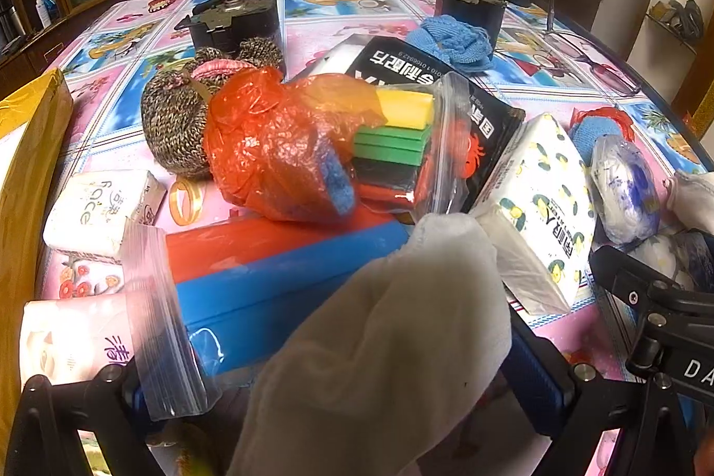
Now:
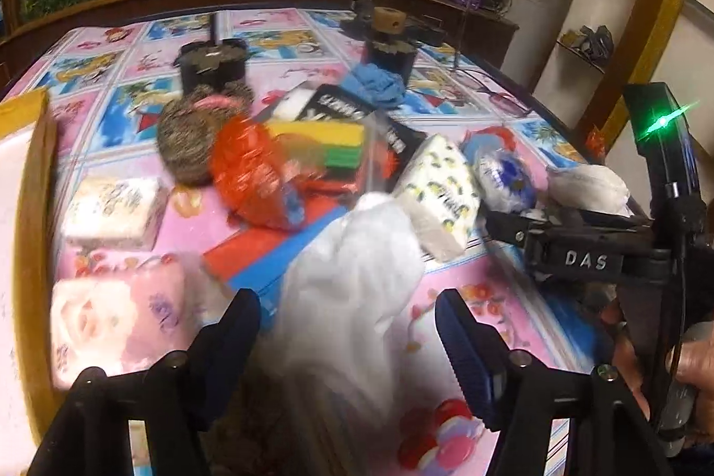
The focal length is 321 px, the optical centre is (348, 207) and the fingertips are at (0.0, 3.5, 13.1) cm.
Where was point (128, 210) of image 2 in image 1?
[105, 217]
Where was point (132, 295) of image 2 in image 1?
[91, 332]
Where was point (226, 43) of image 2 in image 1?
out of view
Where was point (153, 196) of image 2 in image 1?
[139, 198]
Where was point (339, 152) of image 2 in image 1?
[394, 137]
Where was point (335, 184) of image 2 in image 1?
[385, 192]
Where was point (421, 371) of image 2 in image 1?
out of view
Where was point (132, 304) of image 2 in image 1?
[90, 344]
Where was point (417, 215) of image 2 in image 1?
[510, 251]
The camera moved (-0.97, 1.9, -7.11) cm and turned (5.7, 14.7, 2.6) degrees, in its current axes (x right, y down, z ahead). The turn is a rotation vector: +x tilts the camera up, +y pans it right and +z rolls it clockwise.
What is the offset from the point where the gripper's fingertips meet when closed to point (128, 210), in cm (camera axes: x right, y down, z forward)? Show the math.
In image 1: (105, 217)
Lens distortion: too large to triangulate
Depth ≈ 15.4 cm
Right of the camera ≈ -12.8 cm
Down from the camera ≈ 0.2 cm
Offset = (right, down, depth) - fingertips = (-12.8, 0.2, 15.4) - (0.0, 3.5, 13.1) = (-12.8, -3.3, 2.3) cm
Would the fingertips close on that exact spot? no
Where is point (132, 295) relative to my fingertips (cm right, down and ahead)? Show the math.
In image 1: (91, 332)
Lens distortion: too large to triangulate
Depth ≈ 11.6 cm
Right of the camera ≈ -9.7 cm
Down from the camera ≈ 3.9 cm
Offset = (right, down, depth) - fingertips = (-9.7, 3.9, 11.6) - (0.0, 3.5, 13.1) = (-9.7, 0.4, -1.5) cm
Would the fingertips close on that exact spot? no
